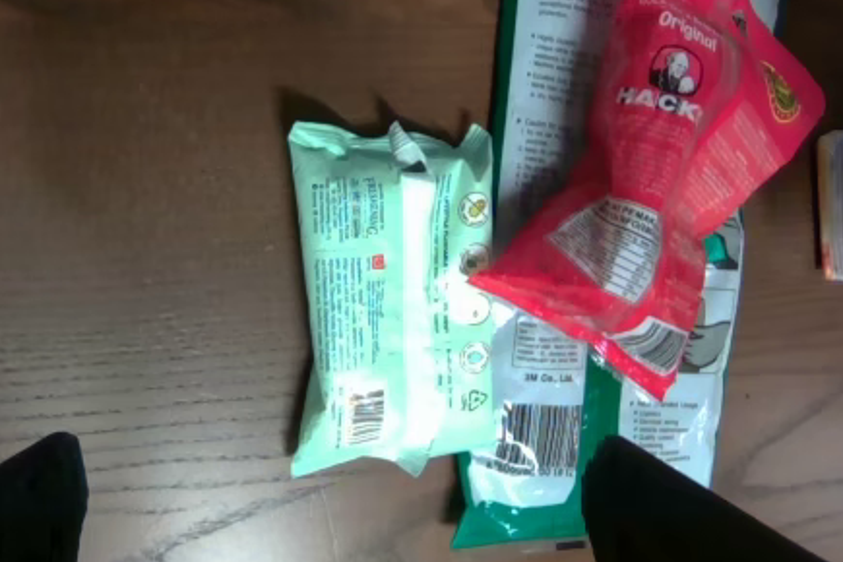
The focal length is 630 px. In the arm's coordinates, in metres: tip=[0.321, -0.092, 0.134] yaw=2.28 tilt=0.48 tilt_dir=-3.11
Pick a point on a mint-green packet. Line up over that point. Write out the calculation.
Mint-green packet: at (392, 190)
Spot straight below the gripper: (206, 305)
Gap right in the picture ≈ 0.062 m
Gap up in the picture ≈ 0.043 m
Picture right, in the arm's axes = (cos(yaw), sin(yaw)) = (cos(2.28), sin(2.28)) = (-0.651, 0.759)
Picture up, in the arm's axes = (-sin(yaw), cos(yaw)) = (-0.759, -0.651)
Move = gap right × picture right + gap up × picture up = 0.062 × (-0.651, 0.759) + 0.043 × (-0.759, -0.651) = (-0.073, 0.019) m
Target = tip + move = (0.321, -0.092) + (-0.073, 0.019) = (0.248, -0.073) m
Length of the move = √((-0.073)² + 0.019²) = 0.075 m
Lined up to begin with (within 0.02 m)? 0.075 ≥ 0.02, so no
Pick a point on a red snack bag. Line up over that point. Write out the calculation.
Red snack bag: at (706, 109)
Spot straight below the gripper: (206, 305)
Gap right in the picture ≈ 0.161 m
Gap up in the picture ≈ 0.071 m
Picture right, in the arm's axes = (cos(yaw), sin(yaw)) = (cos(2.28), sin(2.28)) = (-0.651, 0.759)
Picture up, in the arm's axes = (-sin(yaw), cos(yaw)) = (-0.759, -0.651)
Move = gap right × picture right + gap up × picture up = 0.161 × (-0.651, 0.759) + 0.071 × (-0.759, -0.651) = (-0.159, 0.076) m
Target = tip + move = (0.321, -0.092) + (-0.159, 0.076) = (0.162, -0.016) m
Length of the move = √((-0.159)² + 0.076²) = 0.176 m
Lined up to begin with (within 0.02 m)? 0.176 ≥ 0.02, so no
